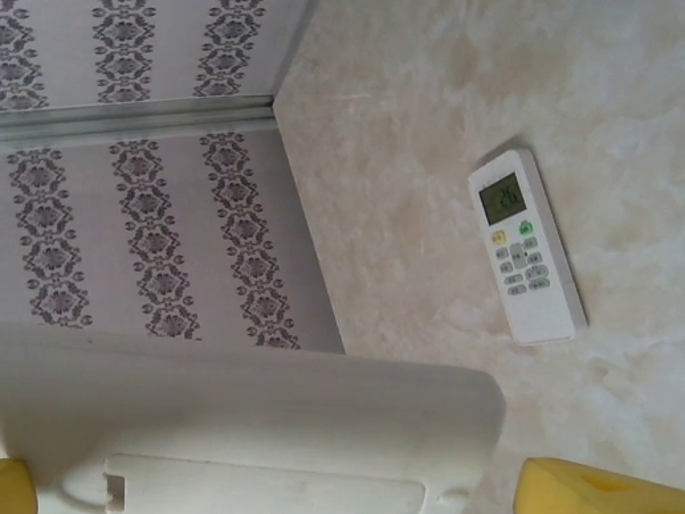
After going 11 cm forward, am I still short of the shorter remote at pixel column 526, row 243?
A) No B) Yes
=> B
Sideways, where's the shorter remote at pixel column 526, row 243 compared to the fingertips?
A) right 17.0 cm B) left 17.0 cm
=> A
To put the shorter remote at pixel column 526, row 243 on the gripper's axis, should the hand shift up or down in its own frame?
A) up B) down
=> B
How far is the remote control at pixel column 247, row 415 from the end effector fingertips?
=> 1.5 cm
